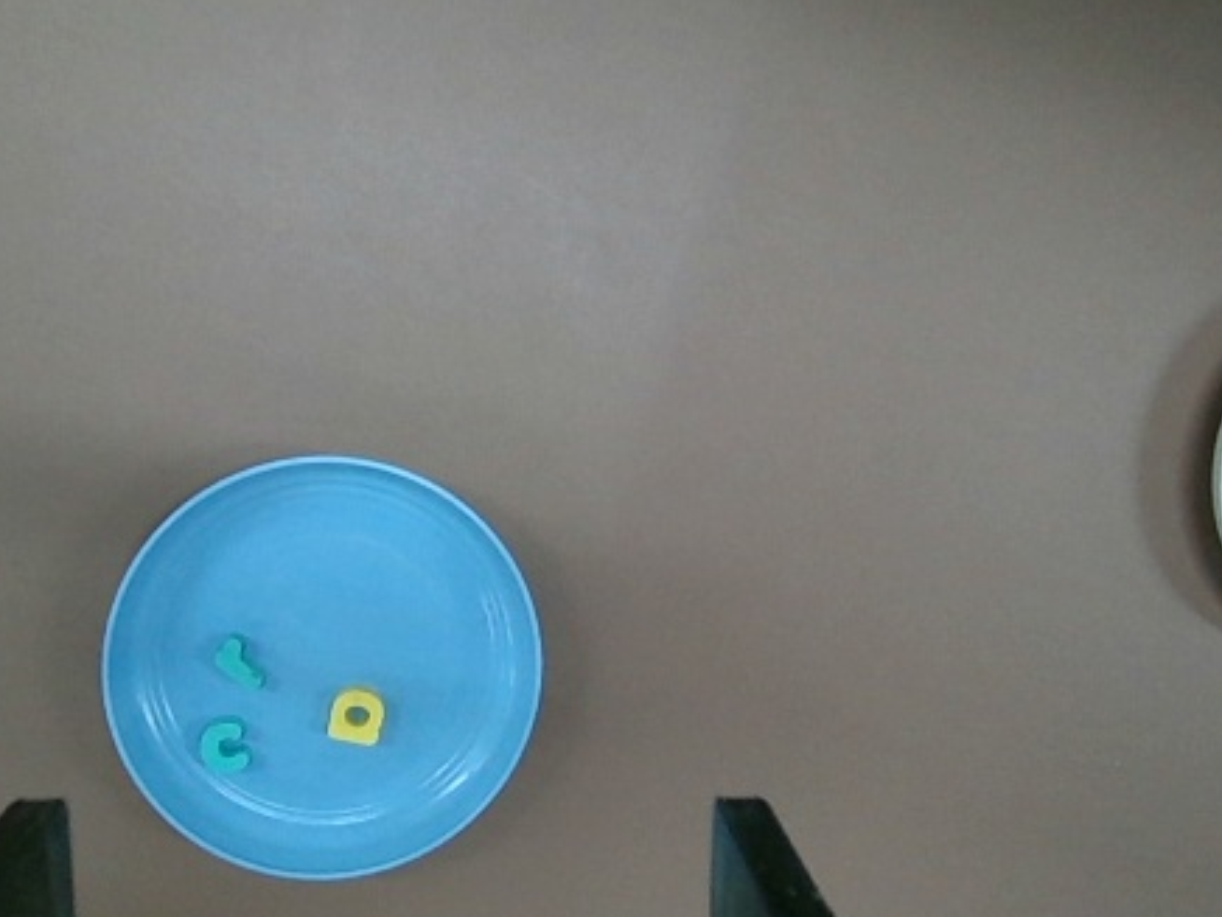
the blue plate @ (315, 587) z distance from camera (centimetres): 50.8
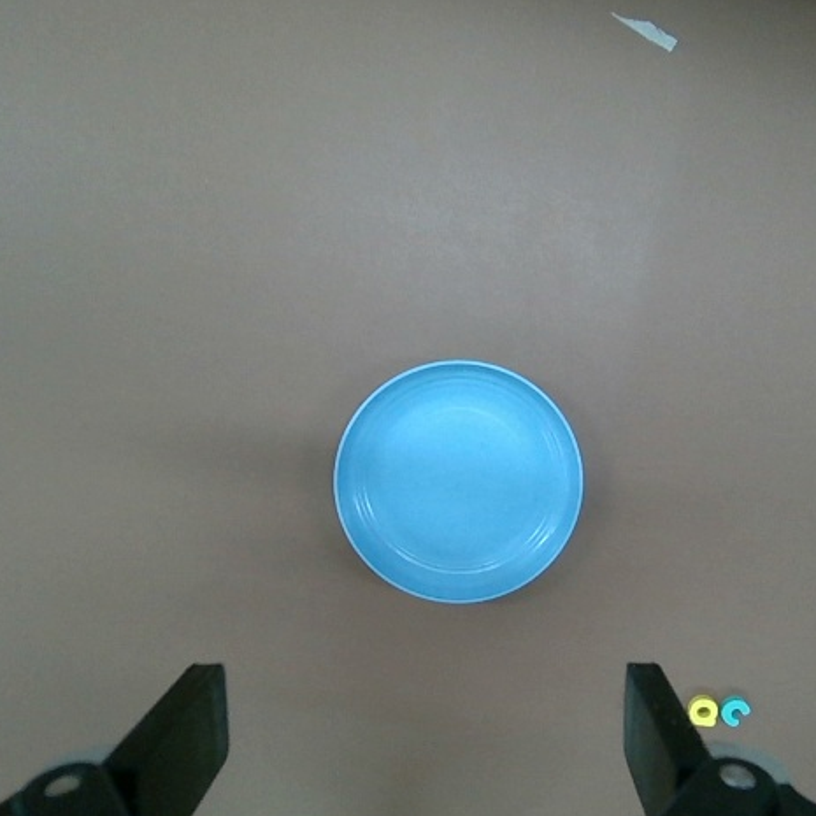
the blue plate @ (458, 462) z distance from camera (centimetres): 55.8
